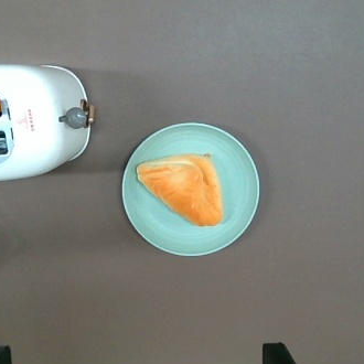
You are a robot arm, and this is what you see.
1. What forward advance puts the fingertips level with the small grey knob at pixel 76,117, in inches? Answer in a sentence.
The remaining forward travel before the fingers are even with the small grey knob at pixel 76,117 is 13.4 inches.
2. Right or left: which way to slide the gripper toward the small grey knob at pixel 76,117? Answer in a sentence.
Horizontally, the small grey knob at pixel 76,117 is offset from the gripper to the left.
